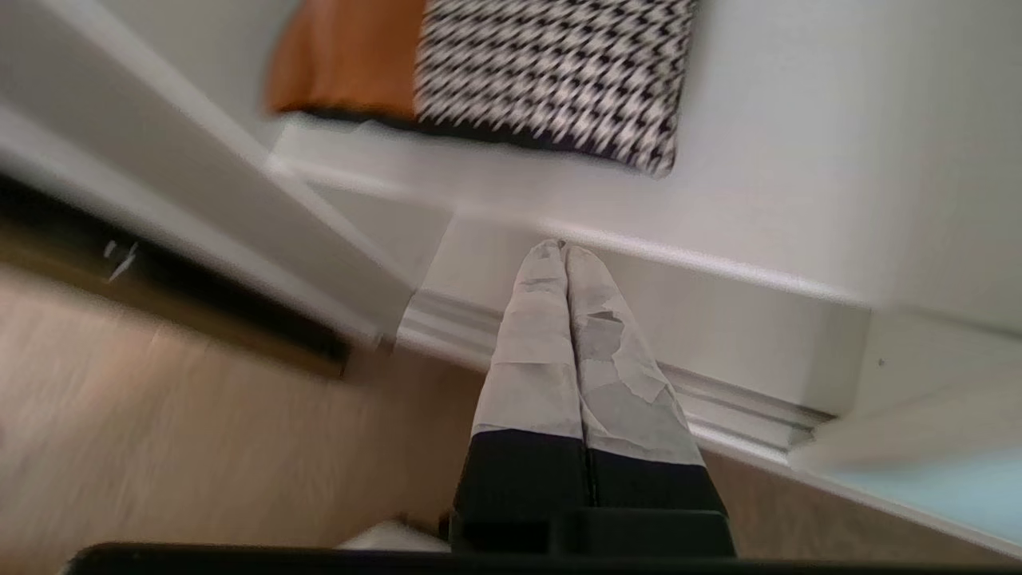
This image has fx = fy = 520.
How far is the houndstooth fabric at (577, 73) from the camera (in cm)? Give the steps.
Actual span ≈ 23.0 cm
Edge pixels: (419, 52), (680, 88)
Apparent span = √((680 - 419)² + (88 - 52)²) = 263 px
Depth = focal length × actual span / apparent span = 520 × 23.0 / 263 = 45.5 cm
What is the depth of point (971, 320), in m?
0.350
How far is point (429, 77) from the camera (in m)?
0.461
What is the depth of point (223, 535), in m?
1.082
